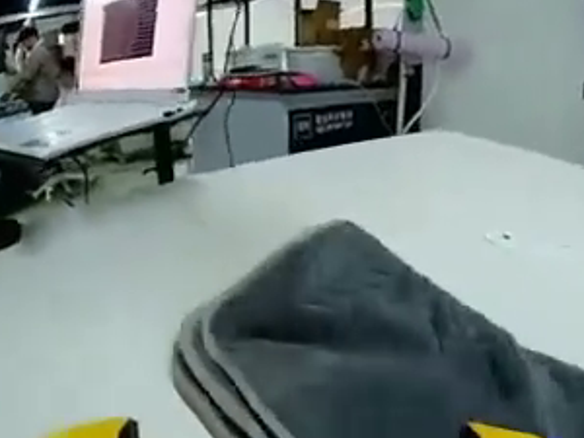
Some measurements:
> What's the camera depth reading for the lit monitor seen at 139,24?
0.592 metres.
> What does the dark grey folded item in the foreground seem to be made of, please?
Soft fabric
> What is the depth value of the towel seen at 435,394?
0.210 metres.
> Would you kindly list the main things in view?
There is a folded dark grey cloth on a white surface, two yellow tips at the bottom edge, a lit screen, a grey cabinet with items on top, and people in the background.
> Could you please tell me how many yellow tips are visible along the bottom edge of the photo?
Two
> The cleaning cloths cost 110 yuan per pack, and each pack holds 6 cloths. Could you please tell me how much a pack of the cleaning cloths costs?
110 yuan
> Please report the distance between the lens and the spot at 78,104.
0.699 metres.
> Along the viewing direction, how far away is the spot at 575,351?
0.258 metres.
